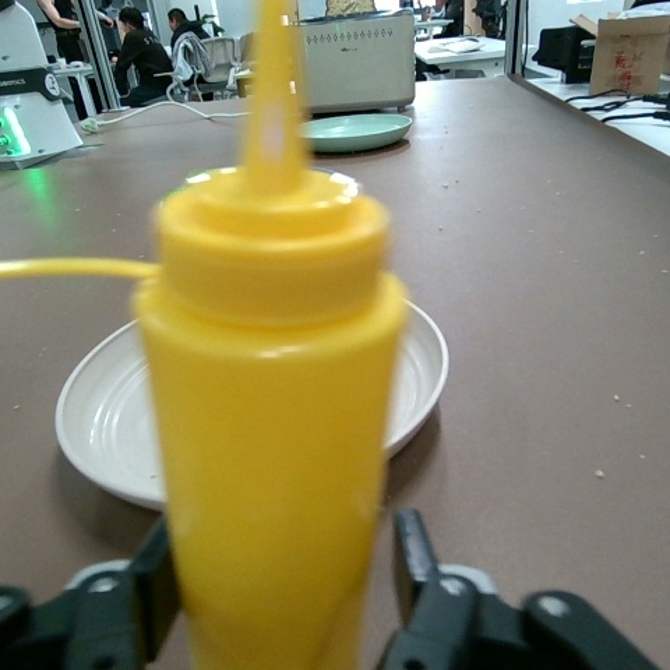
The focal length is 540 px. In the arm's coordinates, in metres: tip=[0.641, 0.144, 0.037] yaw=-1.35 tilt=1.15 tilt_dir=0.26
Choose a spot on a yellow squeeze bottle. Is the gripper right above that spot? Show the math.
Yellow squeeze bottle: at (268, 418)
Spot straight below the gripper: (298, 533)
Offset right in the image: about 0.008 m (as if seen from straight overhead; perspective puts the point's pixel left of the landing spot)
Offset up in the image: about -0.042 m (as if seen from straight overhead; perspective puts the point's pixel above the landing spot)
Image right, in the arm's axes = (cos(yaw), sin(yaw)) = (cos(-1.35), sin(-1.35)) = (0.219, -0.976)
Image up, in the arm's axes = (-sin(yaw), cos(yaw)) = (0.976, 0.219)
Move = offset right * image right + offset up * image up = 0.008 * (0.219, -0.976) + (-0.042) * (0.976, 0.219) = (-0.039, -0.017) m
Target = tip + move = (0.641, 0.144) + (-0.039, -0.017) = (0.602, 0.127) m
Length of the move = sqrt((-0.039)^2 + (-0.017)^2) = 0.043 m
Lined up (within 0.02 m)? 0.043 >= 0.02, so no
